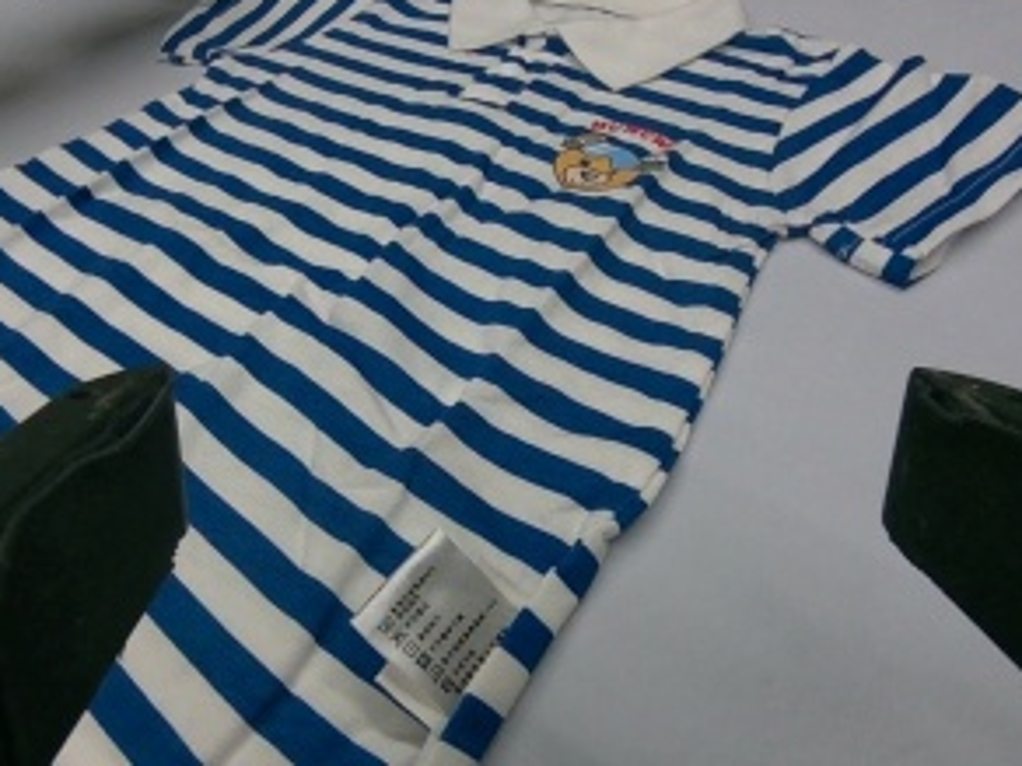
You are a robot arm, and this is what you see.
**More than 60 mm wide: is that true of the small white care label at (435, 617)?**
no

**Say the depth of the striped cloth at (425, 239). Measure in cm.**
24.7 cm

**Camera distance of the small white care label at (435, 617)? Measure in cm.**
14.4 cm

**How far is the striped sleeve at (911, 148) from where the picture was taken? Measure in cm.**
25.7 cm

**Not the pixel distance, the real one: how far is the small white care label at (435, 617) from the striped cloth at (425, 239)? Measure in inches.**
5.3 in

